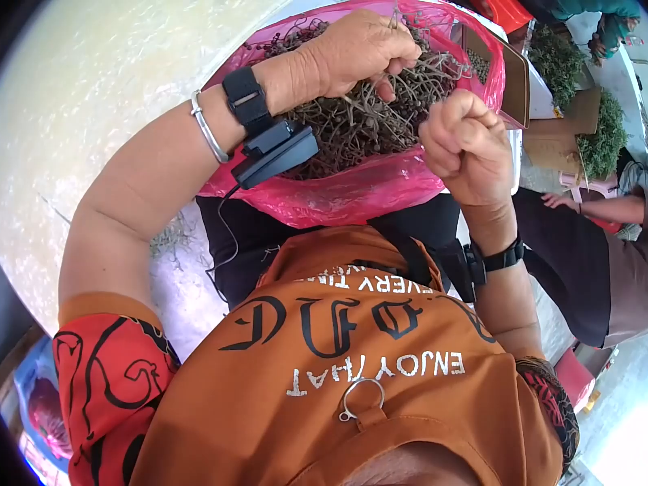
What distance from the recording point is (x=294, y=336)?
15.7 cm

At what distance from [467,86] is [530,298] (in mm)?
285

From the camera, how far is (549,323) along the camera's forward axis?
59.43 inches

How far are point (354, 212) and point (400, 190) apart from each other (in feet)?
0.187

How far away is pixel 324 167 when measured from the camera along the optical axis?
0.938 feet

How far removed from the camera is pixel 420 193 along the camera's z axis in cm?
25.7

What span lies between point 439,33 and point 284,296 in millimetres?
381

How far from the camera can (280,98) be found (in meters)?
0.160

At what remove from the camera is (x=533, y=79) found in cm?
61.3

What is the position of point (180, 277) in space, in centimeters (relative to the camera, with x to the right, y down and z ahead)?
(-59.9, 13.9, 90.7)

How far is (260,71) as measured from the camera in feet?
0.473

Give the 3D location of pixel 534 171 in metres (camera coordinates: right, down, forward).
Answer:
(1.219, -0.433, 1.022)

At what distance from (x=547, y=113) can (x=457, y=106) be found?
1210 millimetres

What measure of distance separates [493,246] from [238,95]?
26.3 cm

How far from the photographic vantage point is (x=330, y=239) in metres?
0.348

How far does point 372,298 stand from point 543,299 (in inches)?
84.32

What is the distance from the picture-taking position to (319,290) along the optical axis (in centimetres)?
20.9

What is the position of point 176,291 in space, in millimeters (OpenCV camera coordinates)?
(-637, 200, 916)
